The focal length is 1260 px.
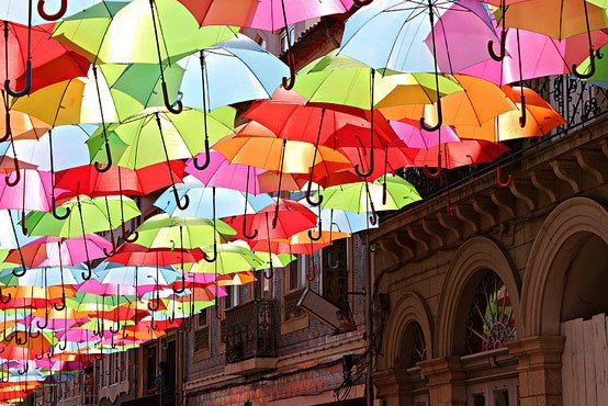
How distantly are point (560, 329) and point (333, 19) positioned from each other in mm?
9936

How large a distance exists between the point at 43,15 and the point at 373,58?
300 cm

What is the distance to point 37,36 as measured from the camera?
32.9ft

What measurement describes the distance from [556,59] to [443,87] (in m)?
0.96

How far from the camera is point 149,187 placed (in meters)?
14.1

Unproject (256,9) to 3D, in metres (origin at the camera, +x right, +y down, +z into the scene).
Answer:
(-0.36, -1.46, 9.45)

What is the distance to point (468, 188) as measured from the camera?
1675 cm

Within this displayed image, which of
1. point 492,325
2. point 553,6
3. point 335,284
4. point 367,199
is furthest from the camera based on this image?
point 335,284

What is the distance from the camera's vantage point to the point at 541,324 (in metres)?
15.3

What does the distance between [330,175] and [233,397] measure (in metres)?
17.9

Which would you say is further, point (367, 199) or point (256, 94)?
point (367, 199)

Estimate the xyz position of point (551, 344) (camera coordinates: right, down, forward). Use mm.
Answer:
(2978, 1697, 15144)

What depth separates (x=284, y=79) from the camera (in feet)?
30.8

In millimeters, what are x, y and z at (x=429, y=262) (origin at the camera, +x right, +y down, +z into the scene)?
(1926, 916, 19283)

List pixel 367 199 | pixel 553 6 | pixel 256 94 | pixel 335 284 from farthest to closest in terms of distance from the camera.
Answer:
pixel 335 284, pixel 367 199, pixel 256 94, pixel 553 6

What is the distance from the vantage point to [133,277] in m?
21.1

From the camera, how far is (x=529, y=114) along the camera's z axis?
39.1ft

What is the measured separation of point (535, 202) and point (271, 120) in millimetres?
5341

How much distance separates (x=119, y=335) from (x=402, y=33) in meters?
19.4

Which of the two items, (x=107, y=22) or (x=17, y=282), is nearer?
(x=107, y=22)

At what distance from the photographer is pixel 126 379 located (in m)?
44.2

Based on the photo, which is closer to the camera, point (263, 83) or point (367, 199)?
point (263, 83)

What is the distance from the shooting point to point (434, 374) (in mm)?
18490
